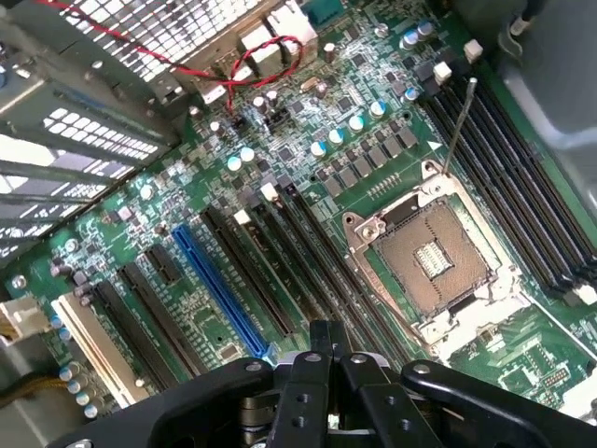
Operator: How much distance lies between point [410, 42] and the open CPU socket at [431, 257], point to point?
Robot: 12.5 cm
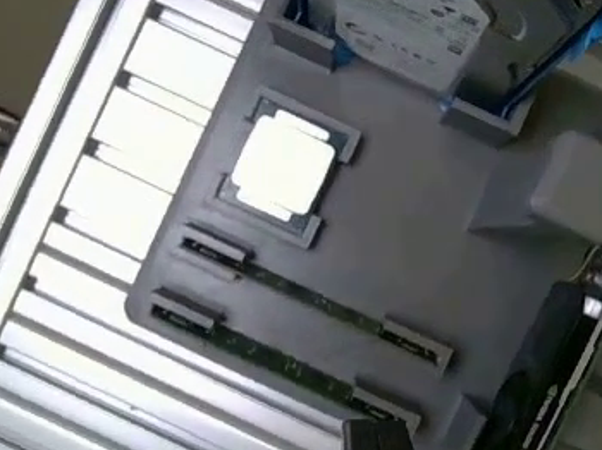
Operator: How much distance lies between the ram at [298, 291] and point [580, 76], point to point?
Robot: 18.5 cm
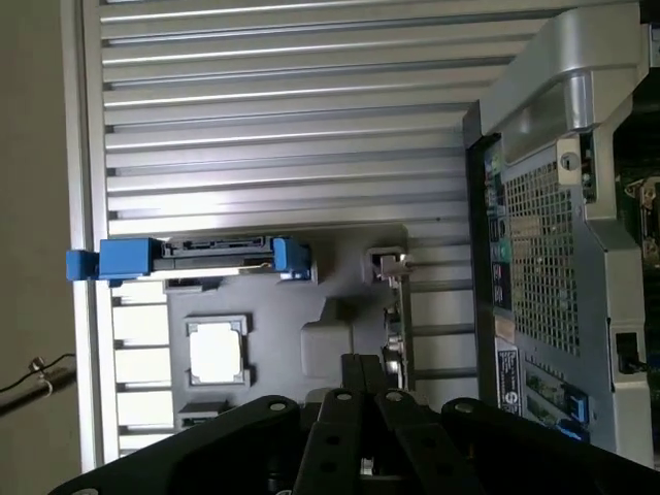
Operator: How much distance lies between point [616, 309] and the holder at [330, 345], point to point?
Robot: 14.1 cm
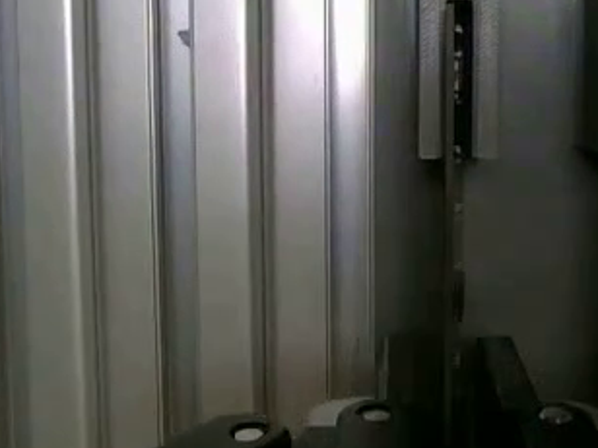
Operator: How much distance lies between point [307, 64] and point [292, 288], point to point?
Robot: 5.2 cm
